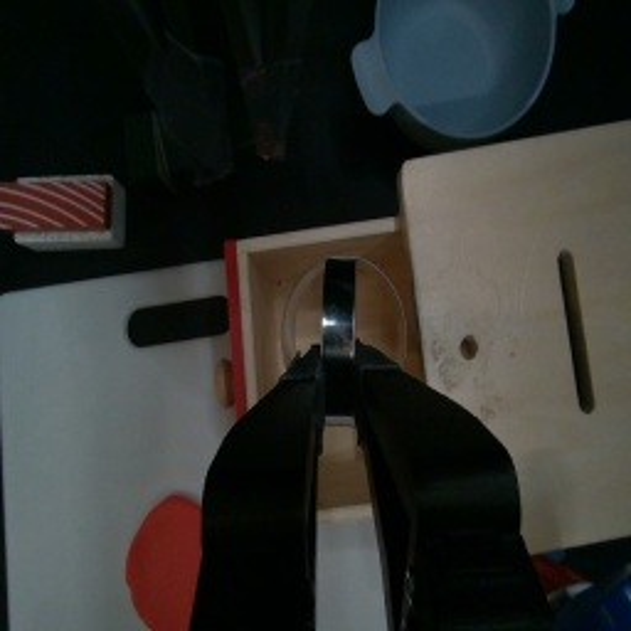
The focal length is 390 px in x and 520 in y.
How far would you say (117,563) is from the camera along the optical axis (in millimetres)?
265

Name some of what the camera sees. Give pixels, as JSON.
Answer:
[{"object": "round metal cutter", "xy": [333, 301]}]

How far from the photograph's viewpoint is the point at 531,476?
181mm

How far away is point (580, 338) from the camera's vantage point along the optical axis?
190 mm

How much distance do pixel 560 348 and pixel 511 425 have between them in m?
0.04

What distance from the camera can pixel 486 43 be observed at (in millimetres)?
299

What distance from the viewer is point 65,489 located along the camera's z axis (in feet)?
0.89

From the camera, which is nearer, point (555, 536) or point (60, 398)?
point (555, 536)

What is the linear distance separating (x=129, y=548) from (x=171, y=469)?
0.05 metres

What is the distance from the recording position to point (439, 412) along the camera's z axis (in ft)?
0.29

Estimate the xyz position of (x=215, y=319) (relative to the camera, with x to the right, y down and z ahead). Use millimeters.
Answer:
(-71, 2, 282)

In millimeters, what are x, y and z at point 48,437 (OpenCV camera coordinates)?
(-190, 65, 273)

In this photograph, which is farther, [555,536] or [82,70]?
[82,70]

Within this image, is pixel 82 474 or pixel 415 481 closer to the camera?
pixel 415 481

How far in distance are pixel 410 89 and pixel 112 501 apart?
31.5cm

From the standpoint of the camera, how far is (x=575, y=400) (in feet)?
0.61

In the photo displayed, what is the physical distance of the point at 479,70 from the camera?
29.7 cm

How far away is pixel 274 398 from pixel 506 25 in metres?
0.30
